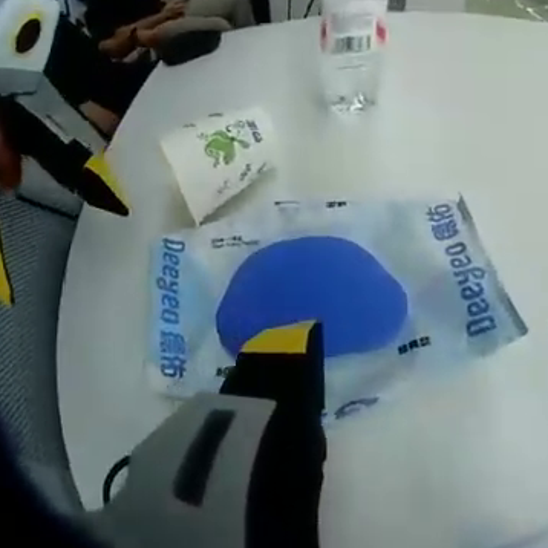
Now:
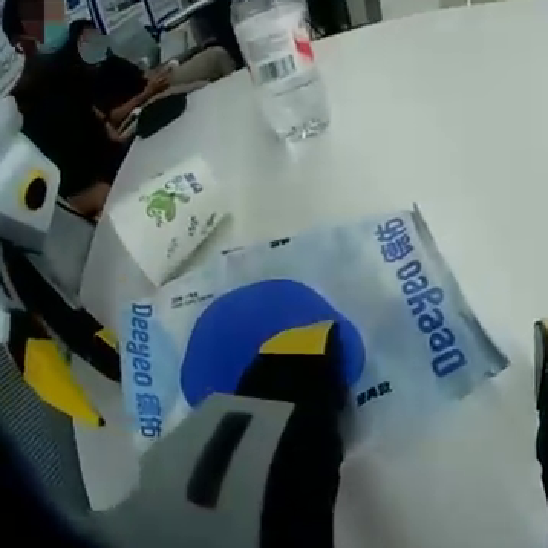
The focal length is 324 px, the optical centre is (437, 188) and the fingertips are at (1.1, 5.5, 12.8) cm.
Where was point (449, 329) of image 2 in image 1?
[486, 300]
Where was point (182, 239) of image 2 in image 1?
[233, 183]
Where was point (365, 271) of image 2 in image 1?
[415, 243]
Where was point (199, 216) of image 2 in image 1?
[253, 164]
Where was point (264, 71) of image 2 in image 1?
[339, 42]
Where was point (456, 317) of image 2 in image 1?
[493, 292]
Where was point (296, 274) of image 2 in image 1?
[350, 235]
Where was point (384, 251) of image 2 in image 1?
[434, 230]
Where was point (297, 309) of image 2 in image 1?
[349, 267]
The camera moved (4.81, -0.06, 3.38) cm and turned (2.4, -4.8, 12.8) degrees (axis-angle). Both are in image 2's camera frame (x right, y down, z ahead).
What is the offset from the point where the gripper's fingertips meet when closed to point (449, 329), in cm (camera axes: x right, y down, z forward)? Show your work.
Same point in image 1: (486, 300)
Lens distortion: small
With the camera's turn undone = (486, 300) rotated by (-2.4, 4.8, -12.8) degrees = (541, 300)
Shift in x = 541 - 449 = 92 px
Pixels from centre = 541 - 437 = 104 px
Depth = (focal length * move right - pixels from centre * move ahead) / shift = (324 * 4.81 - 104 * 3.38) / 92 = (1558.44 - 351.52) / 92 = 1206.92 / 92 = 13.1 cm
Right of the camera: about 0.5 cm
Down from the camera: about 6.2 cm
From the fingertips = (right, down, depth) - fingertips = (0.5, 6.2, 13.1) - (1.1, 5.5, 12.8) = (-0.6, 0.7, 0.3) cm
Between the fingers? yes
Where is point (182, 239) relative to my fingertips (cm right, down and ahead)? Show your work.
Same point in image 1: (233, 183)
Lens distortion: too large to triangulate
Depth by eye: about 15.8 cm
Right of the camera: about -16.2 cm
Down from the camera: about 3.3 cm
From the fingertips = (right, down, depth) - fingertips = (-16.2, 3.3, 15.8) - (1.1, 5.5, 12.8) = (-17.3, -2.2, 3.0) cm
Between the fingers? no
